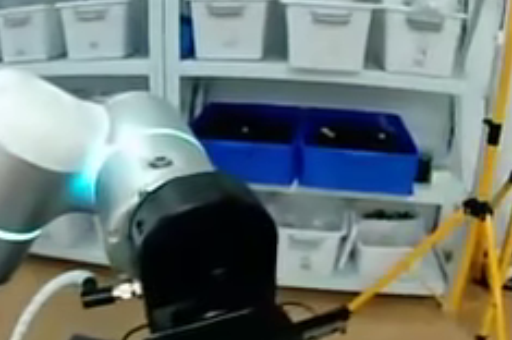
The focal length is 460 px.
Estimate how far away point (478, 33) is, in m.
1.71
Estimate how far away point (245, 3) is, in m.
1.45
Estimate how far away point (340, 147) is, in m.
1.80
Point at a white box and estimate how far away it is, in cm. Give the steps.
Pixel: (232, 22)
Endpoints: (194, 26), (264, 26)
Apparent size = 264 − 194 = 70 px
Real size ≈ 24.2 cm
Depth = focal length × real size / apparent size = 460 × 24.2 / 70 = 159.0 cm
